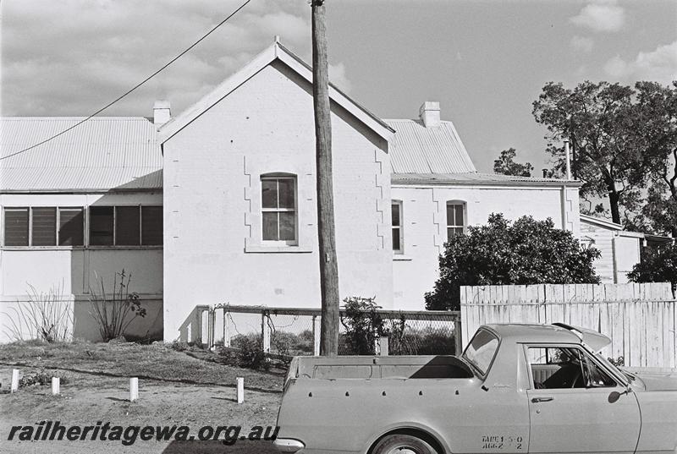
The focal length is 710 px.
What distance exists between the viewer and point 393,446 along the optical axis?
6695 millimetres

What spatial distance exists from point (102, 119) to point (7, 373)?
1401 centimetres

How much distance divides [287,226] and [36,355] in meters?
6.78

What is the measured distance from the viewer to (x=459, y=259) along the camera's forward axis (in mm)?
16266

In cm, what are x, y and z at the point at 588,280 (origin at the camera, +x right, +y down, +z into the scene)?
(579, 123, 1647)

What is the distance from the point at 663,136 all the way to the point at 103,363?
32969mm

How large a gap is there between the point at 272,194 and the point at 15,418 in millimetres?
9352

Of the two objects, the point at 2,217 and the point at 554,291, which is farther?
the point at 2,217

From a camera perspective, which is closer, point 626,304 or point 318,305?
point 626,304

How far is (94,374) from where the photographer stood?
44.8ft

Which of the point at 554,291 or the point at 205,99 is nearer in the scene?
the point at 554,291

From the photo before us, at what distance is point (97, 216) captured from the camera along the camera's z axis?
20797 mm

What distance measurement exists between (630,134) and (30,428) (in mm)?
36099

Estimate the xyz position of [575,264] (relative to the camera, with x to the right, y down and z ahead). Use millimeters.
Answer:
(5451, 855, 16328)

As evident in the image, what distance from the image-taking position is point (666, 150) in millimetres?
38250

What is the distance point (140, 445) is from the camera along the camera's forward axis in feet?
29.2

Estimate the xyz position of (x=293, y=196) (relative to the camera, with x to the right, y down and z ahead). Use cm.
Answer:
(-118, -80, 1858)

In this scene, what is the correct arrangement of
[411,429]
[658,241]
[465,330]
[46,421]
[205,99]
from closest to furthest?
[411,429] → [46,421] → [465,330] → [205,99] → [658,241]

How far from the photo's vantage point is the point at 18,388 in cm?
1212

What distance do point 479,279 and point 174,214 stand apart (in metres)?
7.76

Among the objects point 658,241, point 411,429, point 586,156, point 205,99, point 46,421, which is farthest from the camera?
point 586,156

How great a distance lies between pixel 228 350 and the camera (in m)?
15.6

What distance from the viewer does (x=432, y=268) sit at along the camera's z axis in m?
21.9
